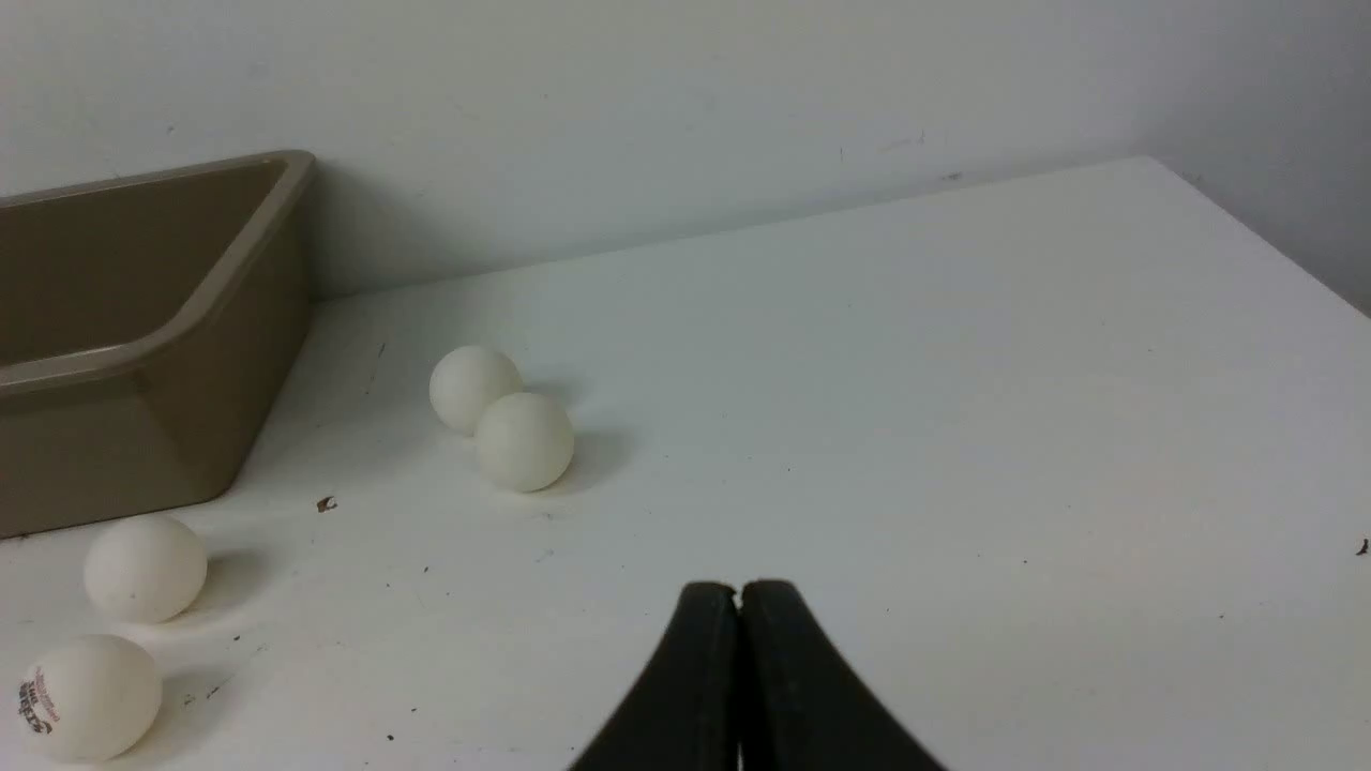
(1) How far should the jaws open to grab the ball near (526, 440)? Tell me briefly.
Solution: Approximately 39 mm.
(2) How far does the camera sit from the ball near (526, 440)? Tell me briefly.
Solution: 387 mm.
